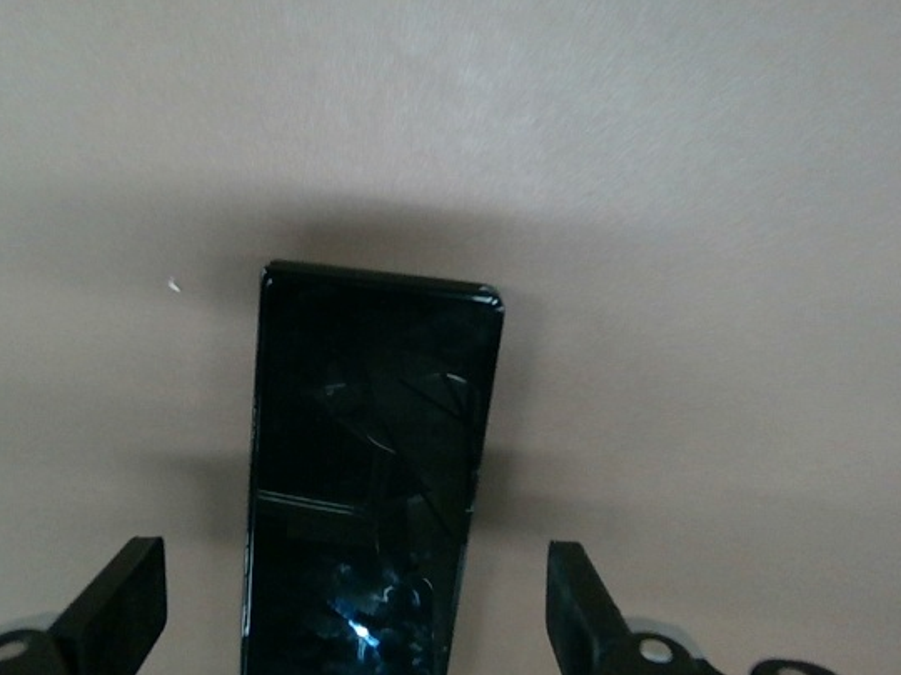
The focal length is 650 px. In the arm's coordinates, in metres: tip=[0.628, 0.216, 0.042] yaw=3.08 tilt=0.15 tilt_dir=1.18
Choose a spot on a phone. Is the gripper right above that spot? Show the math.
Phone: at (369, 469)
Where the gripper would land: (367, 504)
Error right in the picture ≈ 0.001 m
Error up in the picture ≈ 0.012 m
Picture right, in the arm's axes = (cos(yaw), sin(yaw)) = (cos(3.08), sin(3.08)) = (-0.998, 0.062)
Picture up, in the arm's axes = (-sin(yaw), cos(yaw)) = (-0.062, -0.998)
Move = error right * picture right + error up * picture up = 0.001 * (-0.998, 0.062) + 0.012 * (-0.062, -0.998) = (-0.002, -0.012) m
Target = tip + move = (0.628, 0.216) + (-0.002, -0.012) = (0.626, 0.204) m
Length of the move = sqrt((-0.002)^2 + (-0.012)^2) = 0.012 m
Lined up (within 0.02 m)? 0.012 < 0.02, so yes
